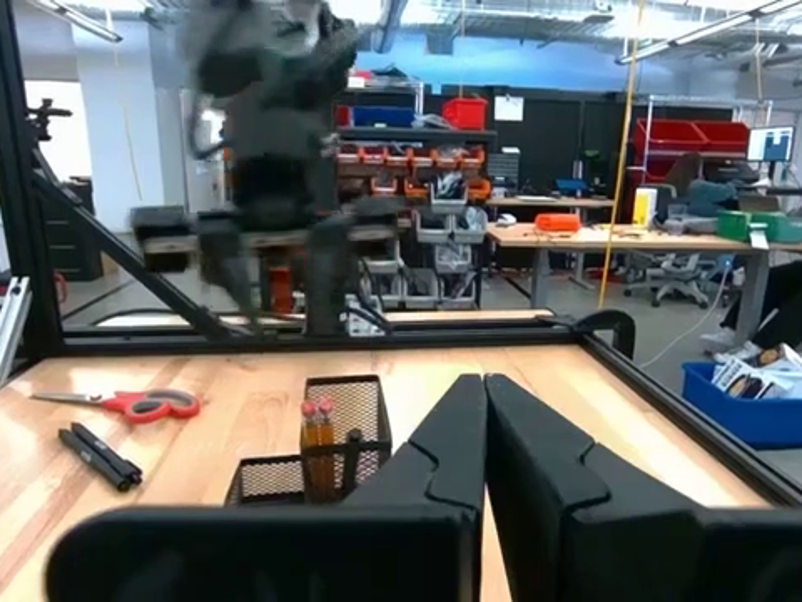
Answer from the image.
Input: Distance from the end of the fingers to the black organizer located at (x=274, y=479), please. Answer in a sentence.
Output: I estimate 34.0 cm.
Input: Does aligning the hand with the black pen located at (x=117, y=479) involve moving right?
Output: no
Input: How far is the black pen located at (x=117, y=479) beyond where the jaws currently end, along the gripper axis? Tell me briefly.
Output: 25.1 cm.
Input: how about the black pen located at (x=117, y=479), up or down from the gripper axis in the gripper cam? Tell me briefly.
Output: Down, in its own frame.
